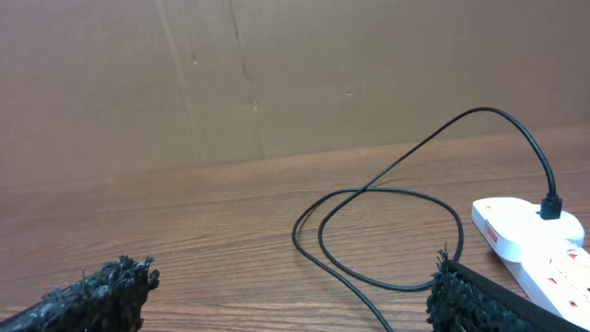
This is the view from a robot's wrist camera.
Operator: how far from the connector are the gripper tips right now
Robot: 28.7 cm.
